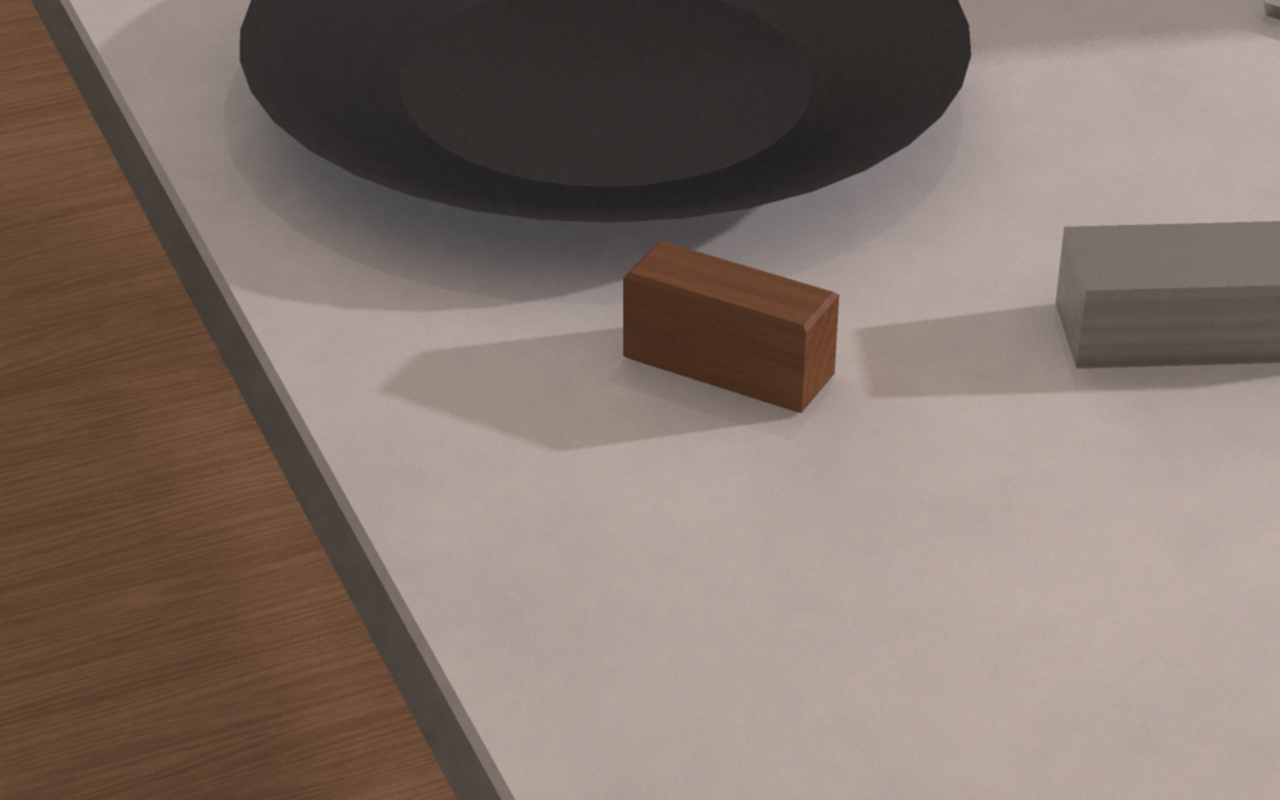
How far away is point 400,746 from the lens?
1.707 metres

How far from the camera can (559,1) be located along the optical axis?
84.3 centimetres

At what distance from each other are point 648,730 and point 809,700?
0.036 meters

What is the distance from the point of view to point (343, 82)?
31.07 inches

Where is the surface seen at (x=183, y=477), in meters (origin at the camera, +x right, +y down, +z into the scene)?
(-0.322, 0.055, 1.927)

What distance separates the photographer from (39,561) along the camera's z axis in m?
1.851

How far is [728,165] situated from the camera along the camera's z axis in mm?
765

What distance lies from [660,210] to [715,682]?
16.5cm

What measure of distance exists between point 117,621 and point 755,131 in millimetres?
1111

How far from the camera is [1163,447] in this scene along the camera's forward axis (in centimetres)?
66.7

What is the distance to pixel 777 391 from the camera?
0.675 m

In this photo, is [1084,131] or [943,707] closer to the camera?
[943,707]

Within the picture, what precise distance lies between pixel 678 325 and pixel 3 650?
1.191 meters

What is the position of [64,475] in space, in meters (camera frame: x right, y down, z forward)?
(-0.406, 0.053, 1.928)

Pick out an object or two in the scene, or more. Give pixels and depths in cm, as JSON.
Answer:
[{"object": "block", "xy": [730, 325], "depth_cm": 67.2}]

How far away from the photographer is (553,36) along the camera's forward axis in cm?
82.5

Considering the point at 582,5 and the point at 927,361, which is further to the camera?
the point at 582,5

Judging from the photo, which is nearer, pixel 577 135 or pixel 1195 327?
pixel 1195 327
